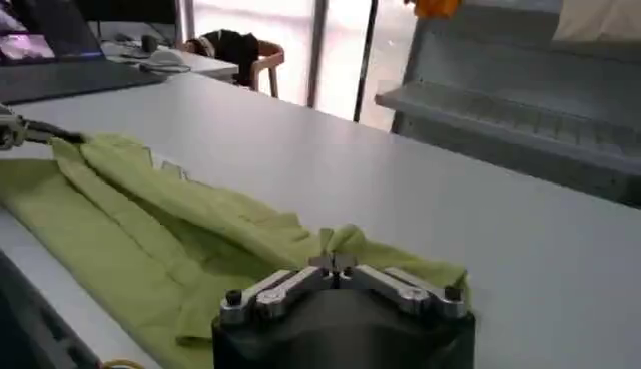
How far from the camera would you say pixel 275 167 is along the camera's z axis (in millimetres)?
491

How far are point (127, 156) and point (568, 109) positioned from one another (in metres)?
1.435

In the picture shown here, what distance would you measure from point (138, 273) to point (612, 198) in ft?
5.019

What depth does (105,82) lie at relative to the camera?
2.485 ft

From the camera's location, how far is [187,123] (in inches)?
24.08

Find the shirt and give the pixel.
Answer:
(341,246)

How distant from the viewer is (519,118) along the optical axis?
1136 mm

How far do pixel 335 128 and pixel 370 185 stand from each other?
0.744 ft

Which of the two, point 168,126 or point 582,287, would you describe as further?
point 168,126

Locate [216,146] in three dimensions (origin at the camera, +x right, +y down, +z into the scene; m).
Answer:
(-0.174, -0.071, 0.534)

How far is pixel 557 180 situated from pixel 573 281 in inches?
45.65

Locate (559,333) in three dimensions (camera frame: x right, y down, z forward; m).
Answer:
(0.201, 0.122, 0.281)

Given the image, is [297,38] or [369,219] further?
[297,38]

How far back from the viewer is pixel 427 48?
55.75 inches

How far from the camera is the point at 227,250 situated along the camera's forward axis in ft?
1.055

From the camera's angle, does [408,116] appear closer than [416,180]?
No

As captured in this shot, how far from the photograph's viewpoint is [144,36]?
3.715ft

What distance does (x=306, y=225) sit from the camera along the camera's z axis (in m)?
0.375
